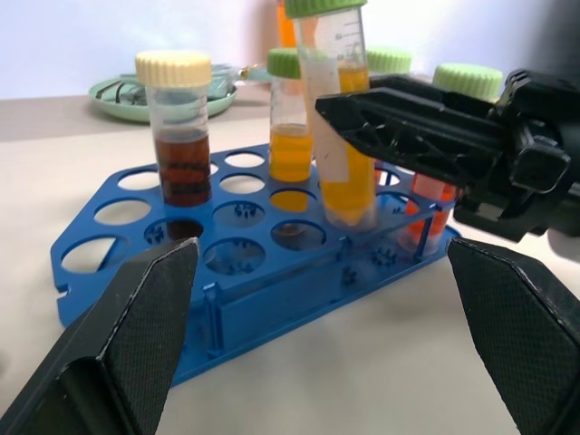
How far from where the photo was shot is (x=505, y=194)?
0.431ft

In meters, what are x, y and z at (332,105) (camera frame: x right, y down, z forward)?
(0.017, -0.047, 0.150)

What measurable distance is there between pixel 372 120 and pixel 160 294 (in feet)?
0.345

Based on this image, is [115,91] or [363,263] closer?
[363,263]

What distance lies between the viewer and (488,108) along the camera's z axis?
0.537 feet

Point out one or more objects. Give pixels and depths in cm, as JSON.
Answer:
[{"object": "red tube", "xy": [415, 220], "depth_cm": 20.4}, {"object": "yellow tube", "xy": [290, 136], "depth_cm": 21.7}]

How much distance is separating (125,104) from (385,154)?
1.248 ft

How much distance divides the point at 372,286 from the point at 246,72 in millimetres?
391

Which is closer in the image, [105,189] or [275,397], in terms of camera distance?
[275,397]

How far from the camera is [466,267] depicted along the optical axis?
9.1cm

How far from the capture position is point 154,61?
15.3 cm

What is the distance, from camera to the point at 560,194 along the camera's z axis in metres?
0.125

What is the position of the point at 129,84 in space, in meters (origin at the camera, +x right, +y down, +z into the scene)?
(-0.208, -0.173, 0.460)

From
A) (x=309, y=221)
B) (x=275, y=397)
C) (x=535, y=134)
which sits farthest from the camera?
(x=309, y=221)

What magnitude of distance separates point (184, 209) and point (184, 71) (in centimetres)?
7.1

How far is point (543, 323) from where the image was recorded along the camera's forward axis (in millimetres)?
64

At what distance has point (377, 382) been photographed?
0.528ft

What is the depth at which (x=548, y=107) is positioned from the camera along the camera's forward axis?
0.122m
